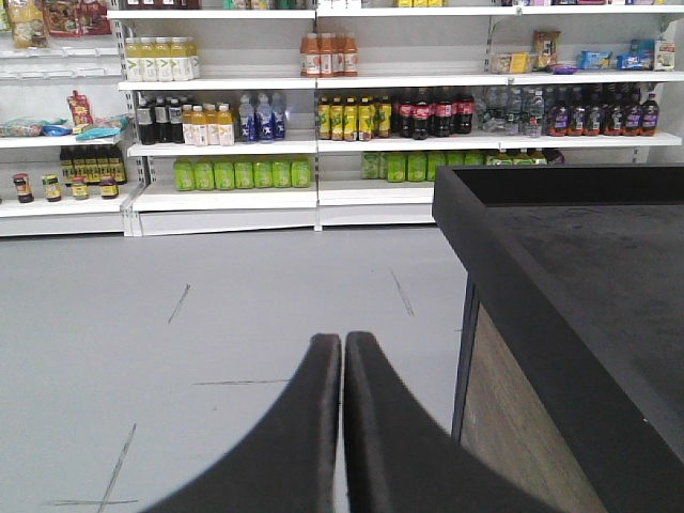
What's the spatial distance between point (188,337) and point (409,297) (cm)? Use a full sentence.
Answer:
The direct distance between point (188,337) and point (409,297) works out to 82.1 cm.
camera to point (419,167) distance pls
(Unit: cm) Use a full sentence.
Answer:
Along the camera's viewing axis, point (419,167) is 278.5 cm out.
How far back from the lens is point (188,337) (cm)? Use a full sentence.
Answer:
Relative to the camera, point (188,337) sits at a depth of 180.0 cm.
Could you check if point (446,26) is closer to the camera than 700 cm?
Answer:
Yes
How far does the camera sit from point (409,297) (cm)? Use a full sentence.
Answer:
The distance from the camera to point (409,297) is 203.5 cm.
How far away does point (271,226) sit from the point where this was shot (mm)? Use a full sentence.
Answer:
Along the camera's viewing axis, point (271,226) is 2620 mm out.
